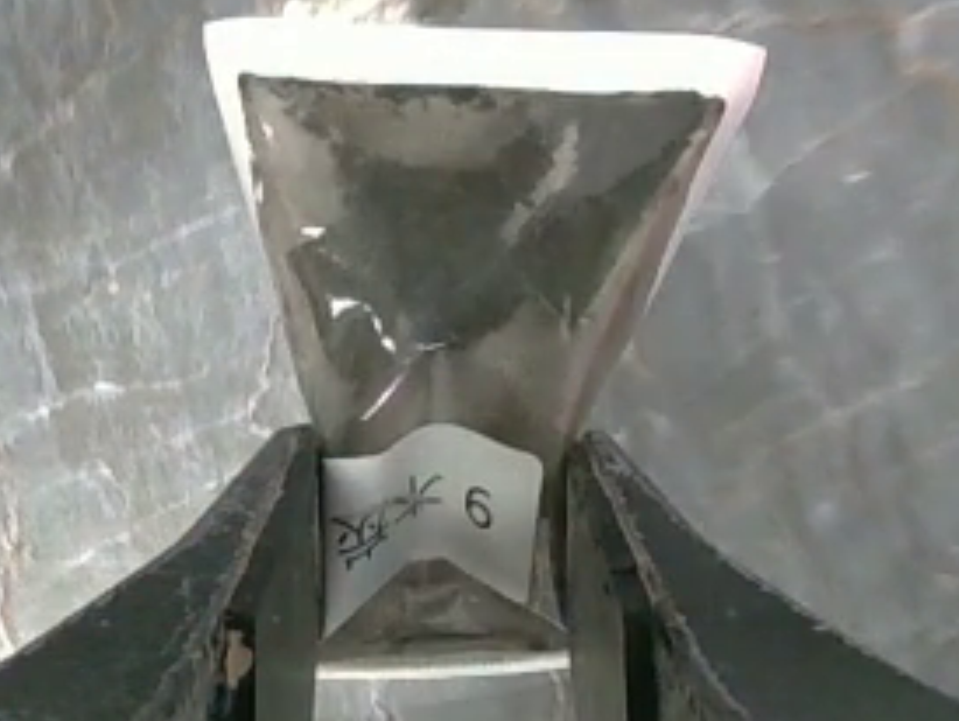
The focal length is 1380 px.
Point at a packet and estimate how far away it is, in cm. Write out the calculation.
Position in the image: (470, 190)
Edges: (458, 647), (483, 28)
Size in pixels = √((483 - 458)² + (647 - 28)²) = 620 px
Actual size ≈ 6.9 cm
Depth = focal length · actual size / size in pixels = 1380 · 6.9 / 620 = 15.4 cm
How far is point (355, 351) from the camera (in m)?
0.15
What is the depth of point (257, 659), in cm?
9.4
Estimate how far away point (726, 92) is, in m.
0.14
